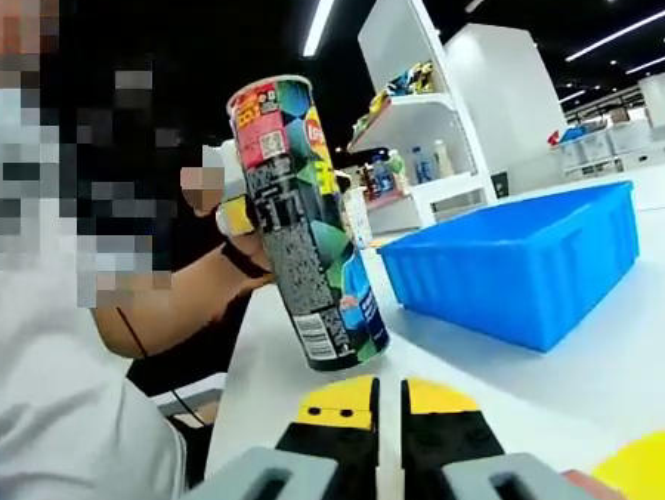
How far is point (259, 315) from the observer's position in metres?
0.583

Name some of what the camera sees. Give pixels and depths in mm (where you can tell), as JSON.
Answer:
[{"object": "chip can", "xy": [302, 227], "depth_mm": 197}, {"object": "white shirt", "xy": [42, 376]}, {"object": "blue box", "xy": [522, 261], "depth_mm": 140}]

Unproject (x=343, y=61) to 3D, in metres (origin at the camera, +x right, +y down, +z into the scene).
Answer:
(0.041, -2.304, 3.354)

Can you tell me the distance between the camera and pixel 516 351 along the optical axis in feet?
0.546

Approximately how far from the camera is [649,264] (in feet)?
0.523

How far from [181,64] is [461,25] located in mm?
3164

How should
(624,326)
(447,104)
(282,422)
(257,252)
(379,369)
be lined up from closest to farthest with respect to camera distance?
1. (624,326)
2. (282,422)
3. (379,369)
4. (257,252)
5. (447,104)

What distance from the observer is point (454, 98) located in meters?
1.146

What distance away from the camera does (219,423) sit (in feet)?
0.682

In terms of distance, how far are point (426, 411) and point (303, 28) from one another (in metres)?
3.410

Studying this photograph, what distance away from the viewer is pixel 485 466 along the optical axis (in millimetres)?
50

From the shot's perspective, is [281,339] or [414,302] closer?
[414,302]

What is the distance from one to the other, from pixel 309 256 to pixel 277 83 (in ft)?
0.398

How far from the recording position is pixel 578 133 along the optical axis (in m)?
1.870

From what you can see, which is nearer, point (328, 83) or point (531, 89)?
point (531, 89)

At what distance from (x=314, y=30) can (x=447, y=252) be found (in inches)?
106.51

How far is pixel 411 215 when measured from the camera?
46.39 inches

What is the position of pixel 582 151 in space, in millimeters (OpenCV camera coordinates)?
(2016, -797, 1852)
